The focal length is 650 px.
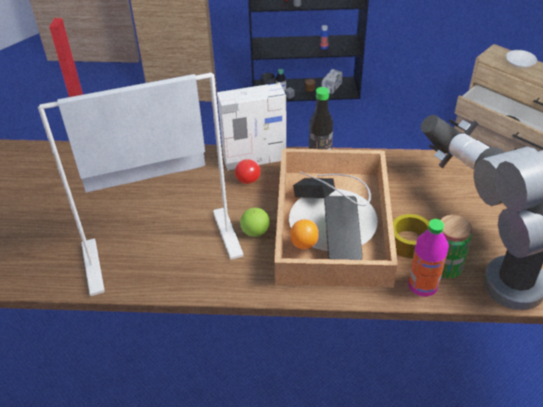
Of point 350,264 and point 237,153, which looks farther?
point 237,153

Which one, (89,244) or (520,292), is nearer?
(520,292)

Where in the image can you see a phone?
(343, 228)

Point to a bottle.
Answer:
(428,260)

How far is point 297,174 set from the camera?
1.687 metres

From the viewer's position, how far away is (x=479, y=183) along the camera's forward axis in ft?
4.464

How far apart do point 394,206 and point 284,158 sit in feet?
0.976

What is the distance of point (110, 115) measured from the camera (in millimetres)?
1219

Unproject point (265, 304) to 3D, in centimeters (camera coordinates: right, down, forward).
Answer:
(-1.2, 21.7, 139.1)

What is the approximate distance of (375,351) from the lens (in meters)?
2.391

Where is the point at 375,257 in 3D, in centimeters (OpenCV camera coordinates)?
(23.8, 12.3, 147.5)

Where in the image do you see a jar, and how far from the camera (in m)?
[456, 244], 1.347 m

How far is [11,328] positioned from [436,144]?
179.6cm

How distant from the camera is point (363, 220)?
1.547m

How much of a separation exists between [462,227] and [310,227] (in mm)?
328

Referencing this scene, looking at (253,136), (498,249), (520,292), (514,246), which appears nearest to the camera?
(514,246)

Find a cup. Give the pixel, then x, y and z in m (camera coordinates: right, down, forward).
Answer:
(439, 132), at (0.396, -0.167, 1.519)

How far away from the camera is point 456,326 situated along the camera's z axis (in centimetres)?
246.2

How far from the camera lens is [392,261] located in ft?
4.498

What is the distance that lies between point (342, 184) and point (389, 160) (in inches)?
6.48

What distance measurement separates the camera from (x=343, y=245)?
1.434 meters
